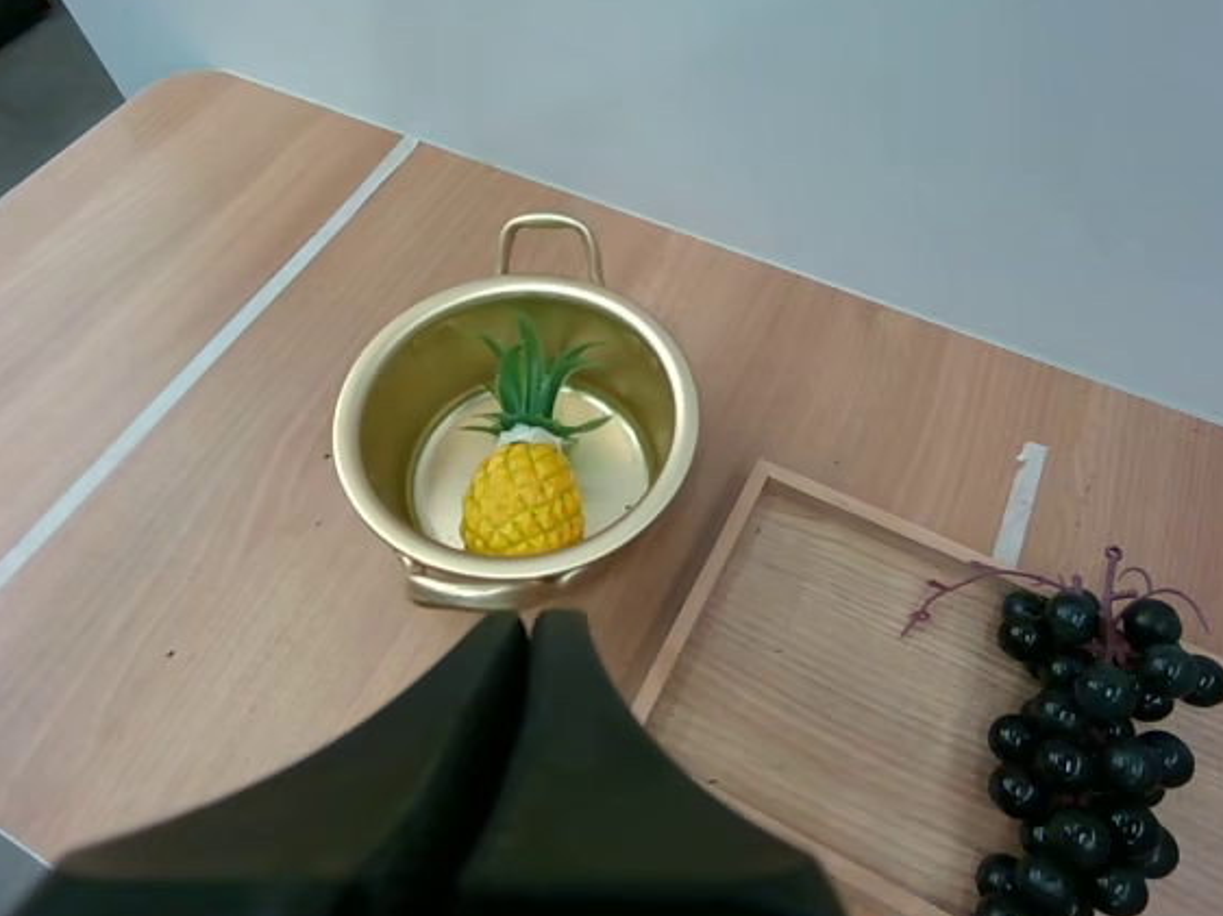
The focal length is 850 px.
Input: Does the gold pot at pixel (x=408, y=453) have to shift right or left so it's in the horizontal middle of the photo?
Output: right
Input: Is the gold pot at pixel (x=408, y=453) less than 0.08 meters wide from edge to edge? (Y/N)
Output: N
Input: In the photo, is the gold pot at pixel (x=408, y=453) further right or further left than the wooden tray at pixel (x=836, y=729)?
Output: left
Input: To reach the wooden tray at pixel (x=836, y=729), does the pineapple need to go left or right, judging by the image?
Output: right
